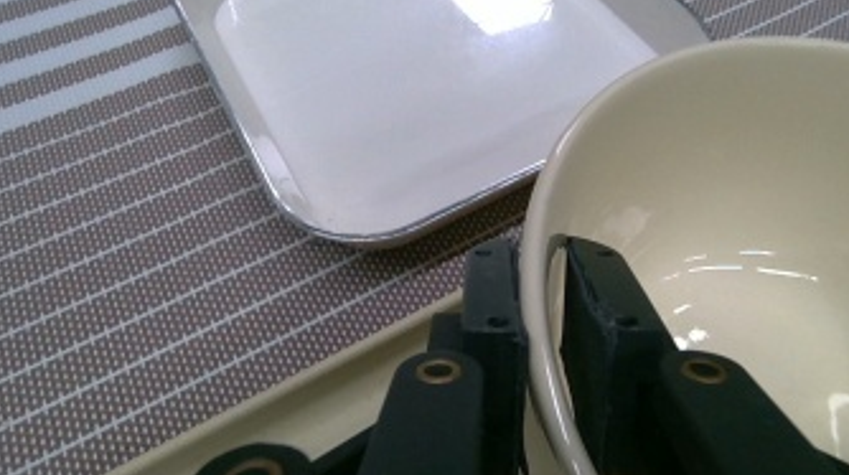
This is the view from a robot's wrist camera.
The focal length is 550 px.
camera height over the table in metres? 0.140
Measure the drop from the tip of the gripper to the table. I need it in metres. 0.038
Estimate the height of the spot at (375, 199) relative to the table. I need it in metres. 0.000
